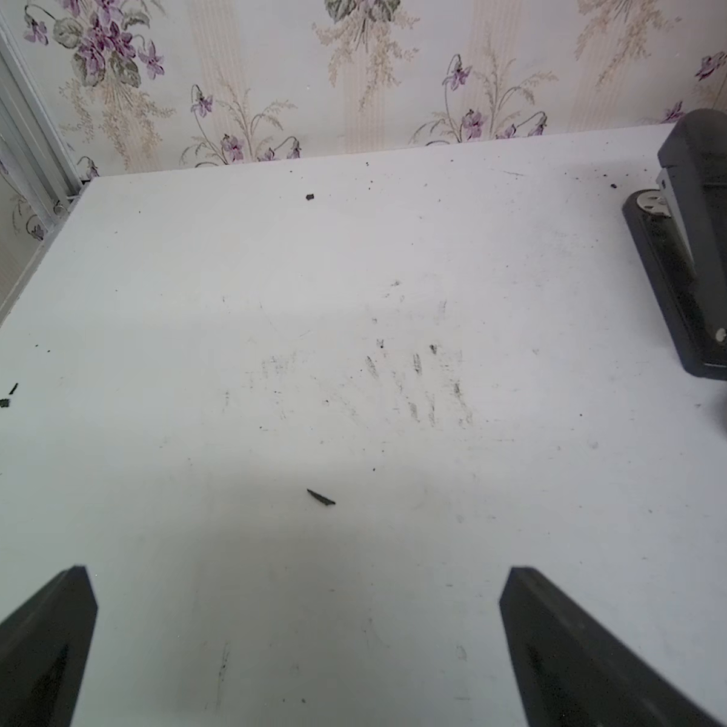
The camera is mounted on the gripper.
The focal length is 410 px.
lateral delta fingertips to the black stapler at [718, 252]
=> Right 19.8 centimeters
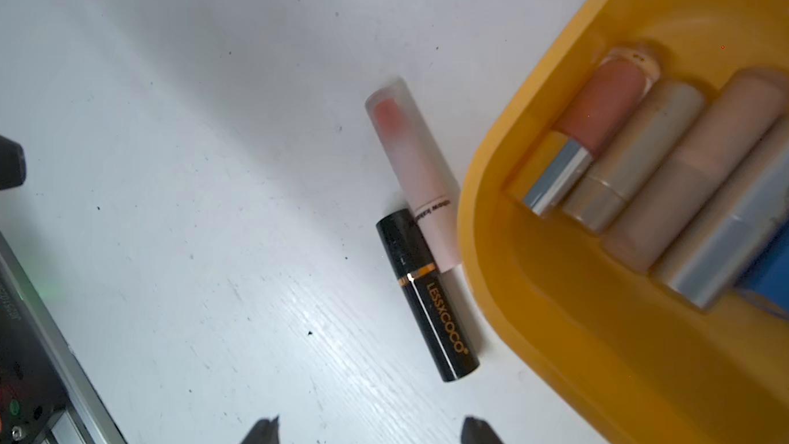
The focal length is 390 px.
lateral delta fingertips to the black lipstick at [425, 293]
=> Right 2.8 centimeters
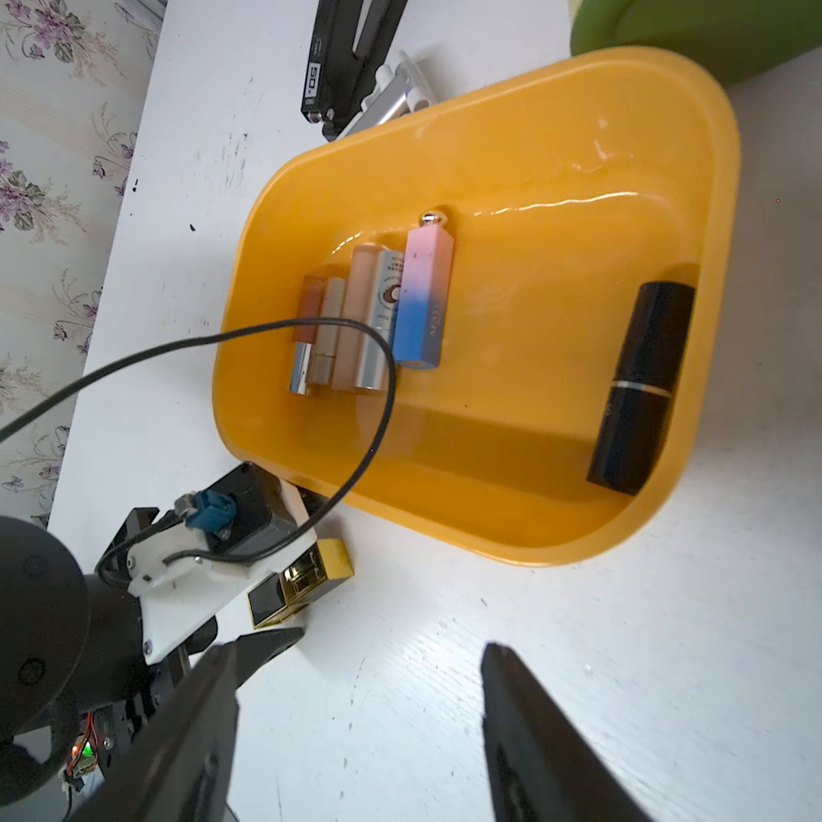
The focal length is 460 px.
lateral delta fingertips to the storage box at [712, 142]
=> Right 10.6 centimeters
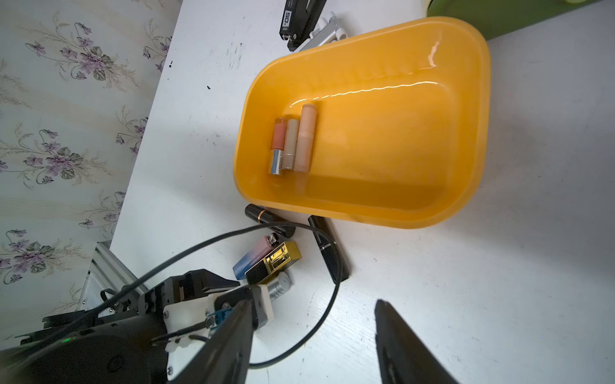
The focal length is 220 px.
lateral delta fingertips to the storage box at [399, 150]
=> Right 9.5 centimeters
